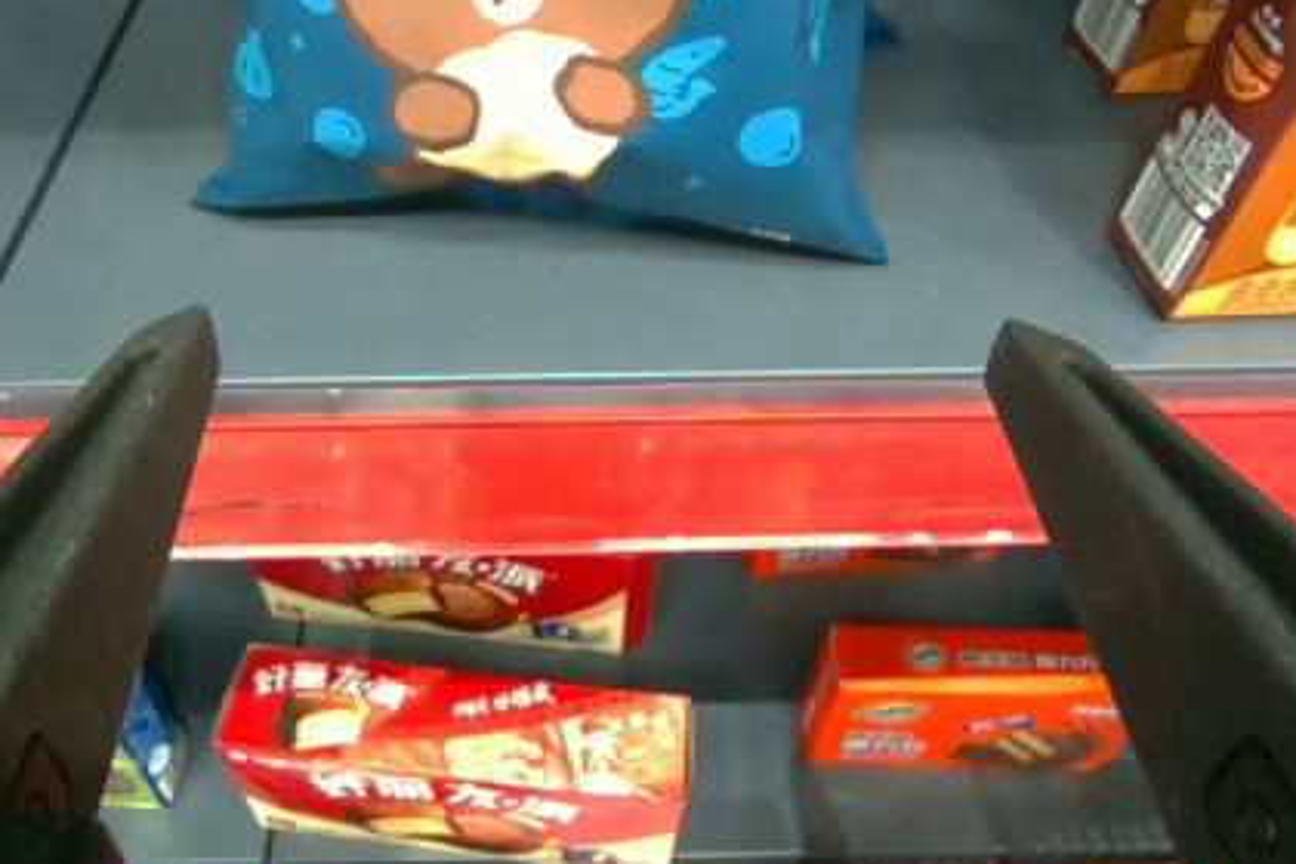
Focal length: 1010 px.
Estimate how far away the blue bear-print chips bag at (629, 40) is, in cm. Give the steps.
True size ≈ 16.4 cm
Endpoints: (239, 40), (859, 40)
Size in pixels = 859 − 239 = 620 px
Depth = focal length × true size ÷ size in pixels = 1010 × 16.4 ÷ 620 = 26.7 cm
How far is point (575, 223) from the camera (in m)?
0.305
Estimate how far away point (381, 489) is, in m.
0.276
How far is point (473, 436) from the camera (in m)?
0.269
